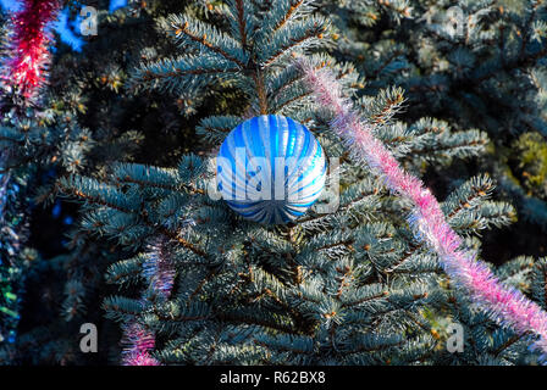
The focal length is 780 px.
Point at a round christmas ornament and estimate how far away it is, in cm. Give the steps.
Location: (270, 170)
Edge pixels: (216, 171), (325, 167)
Apparent size = sqrt((325 - 216)^2 + (171 - 167)^2) = 109 px
Physical size ≈ 10.0 cm
Depth = focal length * physical size / apparent size = 780 * 10.0 / 109 = 71.6 cm
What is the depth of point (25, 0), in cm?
74.0
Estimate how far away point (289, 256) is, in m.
0.812
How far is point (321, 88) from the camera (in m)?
0.779
